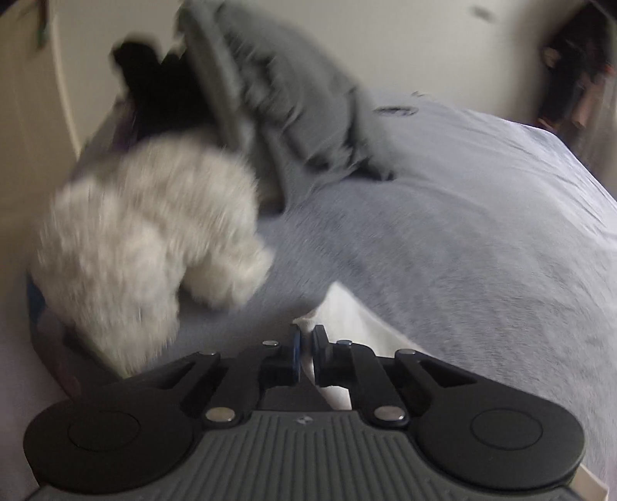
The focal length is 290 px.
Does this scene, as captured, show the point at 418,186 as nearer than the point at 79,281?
No

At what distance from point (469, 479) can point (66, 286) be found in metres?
0.177

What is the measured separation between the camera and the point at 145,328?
0.144 m

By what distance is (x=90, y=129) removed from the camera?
104.5 centimetres

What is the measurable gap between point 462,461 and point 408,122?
2.221 feet

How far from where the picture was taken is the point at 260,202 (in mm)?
307

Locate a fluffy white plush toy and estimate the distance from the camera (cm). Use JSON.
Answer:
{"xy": [146, 246], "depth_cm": 13.7}

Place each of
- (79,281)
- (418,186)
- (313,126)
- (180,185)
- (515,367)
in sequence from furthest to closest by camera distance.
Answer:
(418,186)
(313,126)
(515,367)
(180,185)
(79,281)

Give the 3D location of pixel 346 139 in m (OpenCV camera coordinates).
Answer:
(0.052, -0.148, 0.325)

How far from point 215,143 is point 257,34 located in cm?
15.7

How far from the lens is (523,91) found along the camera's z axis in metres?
1.310

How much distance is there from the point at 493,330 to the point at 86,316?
12.53 inches

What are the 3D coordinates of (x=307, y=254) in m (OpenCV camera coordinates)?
(0.003, -0.007, 0.275)

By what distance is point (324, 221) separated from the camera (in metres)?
0.310

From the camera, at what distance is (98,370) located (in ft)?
0.574

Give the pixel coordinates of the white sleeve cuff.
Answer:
(339, 308)

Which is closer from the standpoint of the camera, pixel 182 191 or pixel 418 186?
pixel 182 191

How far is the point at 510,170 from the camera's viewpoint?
0.502 m

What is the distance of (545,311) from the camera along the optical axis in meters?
0.246
